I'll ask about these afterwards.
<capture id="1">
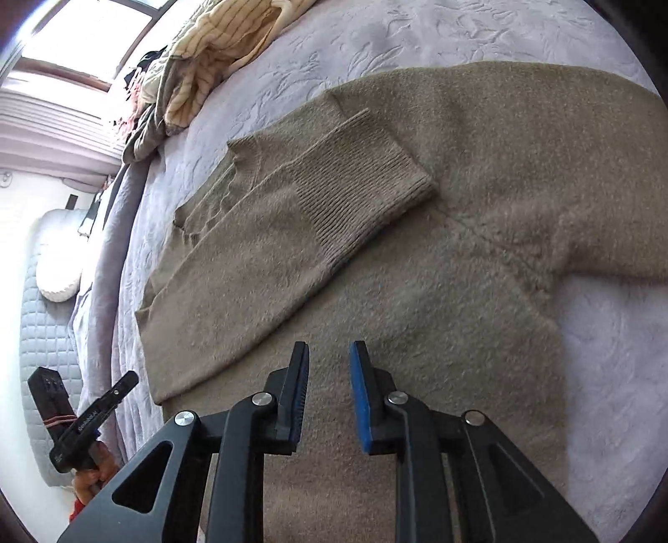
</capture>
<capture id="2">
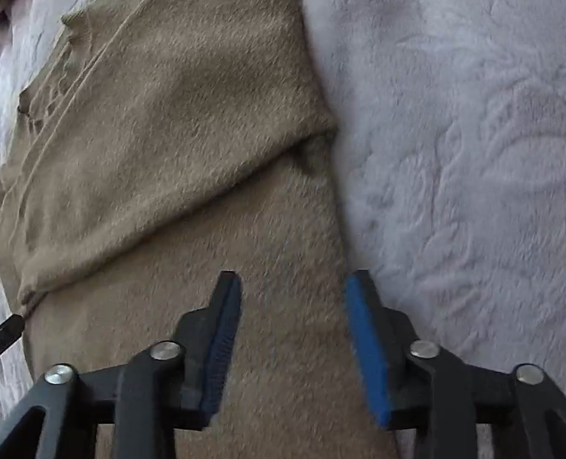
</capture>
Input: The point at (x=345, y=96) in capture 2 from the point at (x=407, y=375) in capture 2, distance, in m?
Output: Approximately 0.105 metres
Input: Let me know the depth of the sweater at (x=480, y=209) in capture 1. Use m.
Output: Approximately 0.103 metres
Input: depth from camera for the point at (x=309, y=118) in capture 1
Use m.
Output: Approximately 0.168 metres
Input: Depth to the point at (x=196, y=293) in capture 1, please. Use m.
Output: Approximately 0.226 metres
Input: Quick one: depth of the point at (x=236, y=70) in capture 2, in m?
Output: Approximately 0.155 metres
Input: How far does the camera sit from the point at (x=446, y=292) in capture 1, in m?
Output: Approximately 0.109 metres
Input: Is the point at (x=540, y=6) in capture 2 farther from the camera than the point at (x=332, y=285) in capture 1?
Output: No
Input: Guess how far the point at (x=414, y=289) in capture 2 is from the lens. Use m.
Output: Approximately 0.120 metres
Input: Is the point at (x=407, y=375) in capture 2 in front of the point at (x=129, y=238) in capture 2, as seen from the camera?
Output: Yes
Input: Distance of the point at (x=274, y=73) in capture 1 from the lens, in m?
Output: Approximately 0.204 metres
